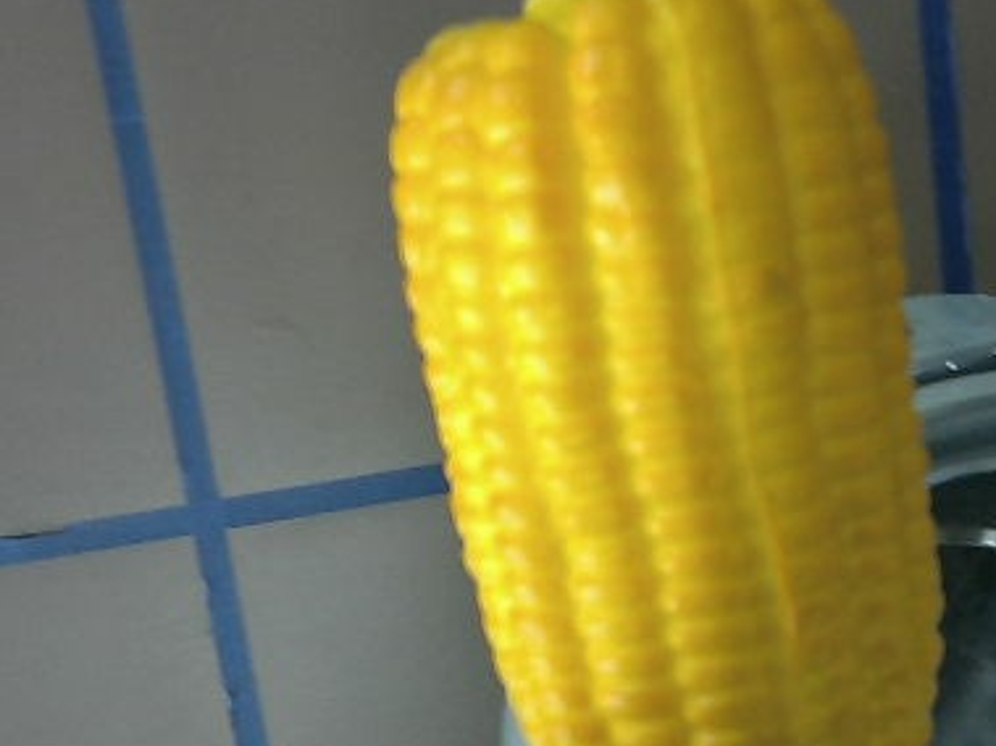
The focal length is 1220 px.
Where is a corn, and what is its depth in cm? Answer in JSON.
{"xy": [645, 190], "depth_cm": 10.2}
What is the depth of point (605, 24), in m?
0.104
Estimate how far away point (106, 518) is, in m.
0.372
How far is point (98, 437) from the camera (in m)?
0.368
